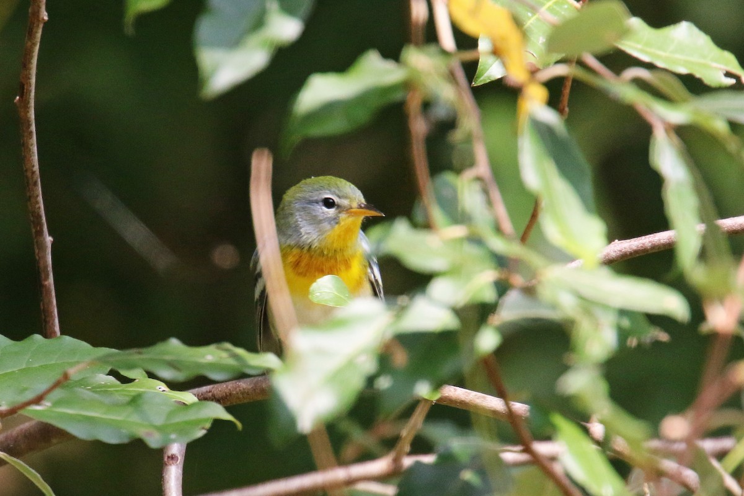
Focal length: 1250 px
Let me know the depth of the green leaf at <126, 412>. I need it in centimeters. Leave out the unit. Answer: 45.8
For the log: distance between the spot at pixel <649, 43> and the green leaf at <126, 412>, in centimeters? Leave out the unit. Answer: 22.9
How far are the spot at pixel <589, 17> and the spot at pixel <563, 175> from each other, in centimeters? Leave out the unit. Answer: 5.0
